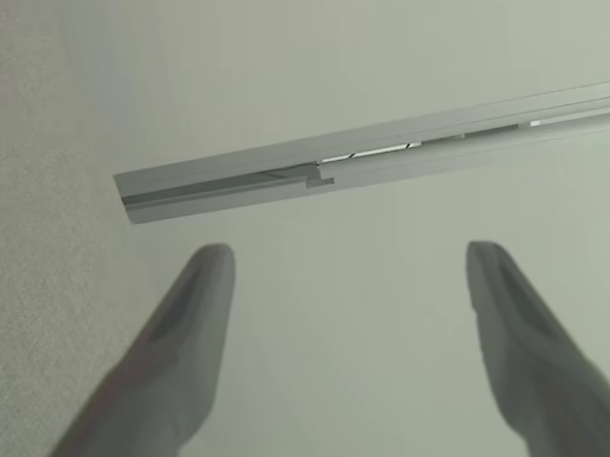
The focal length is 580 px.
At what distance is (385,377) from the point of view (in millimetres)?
812

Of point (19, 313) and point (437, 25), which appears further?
point (437, 25)

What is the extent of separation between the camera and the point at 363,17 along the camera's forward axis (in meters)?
0.603

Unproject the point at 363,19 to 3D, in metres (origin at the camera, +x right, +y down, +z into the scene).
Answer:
(0.061, -0.222, 0.604)

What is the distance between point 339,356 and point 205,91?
1.286 ft

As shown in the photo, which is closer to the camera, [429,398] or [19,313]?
[19,313]

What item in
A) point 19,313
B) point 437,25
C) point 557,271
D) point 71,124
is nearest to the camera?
point 19,313

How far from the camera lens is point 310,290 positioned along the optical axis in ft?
2.505

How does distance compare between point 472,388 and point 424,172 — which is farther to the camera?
point 472,388

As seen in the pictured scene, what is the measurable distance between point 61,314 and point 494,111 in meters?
0.522

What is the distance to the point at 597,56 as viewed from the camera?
600 mm

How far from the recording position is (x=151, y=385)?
0.258 ft

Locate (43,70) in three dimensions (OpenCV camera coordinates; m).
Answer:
(-0.126, -0.076, 0.286)

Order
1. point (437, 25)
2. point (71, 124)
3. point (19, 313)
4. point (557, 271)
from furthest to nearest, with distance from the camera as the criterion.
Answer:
point (557, 271) > point (437, 25) > point (71, 124) > point (19, 313)

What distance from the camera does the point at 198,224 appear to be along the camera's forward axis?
28.94 inches

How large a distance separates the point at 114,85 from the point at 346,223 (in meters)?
0.310

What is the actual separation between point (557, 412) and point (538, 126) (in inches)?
25.39

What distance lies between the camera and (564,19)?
23.06 inches

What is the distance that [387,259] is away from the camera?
736mm

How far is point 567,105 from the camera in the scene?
0.631m

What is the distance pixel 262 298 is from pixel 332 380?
0.158 m

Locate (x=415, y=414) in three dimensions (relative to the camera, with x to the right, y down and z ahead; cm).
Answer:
(15.7, 26.4, 83.8)

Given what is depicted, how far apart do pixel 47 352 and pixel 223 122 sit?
0.447 meters
